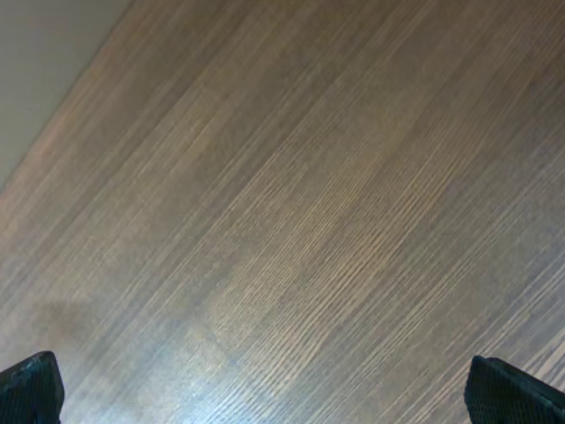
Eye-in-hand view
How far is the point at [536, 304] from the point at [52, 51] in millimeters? Estimated: 497 millimeters.
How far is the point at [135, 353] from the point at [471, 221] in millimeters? Estimated: 309 millimeters.
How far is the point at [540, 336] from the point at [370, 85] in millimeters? Estimated: 230 millimeters.
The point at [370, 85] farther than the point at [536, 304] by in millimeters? Close to 69 millimeters.
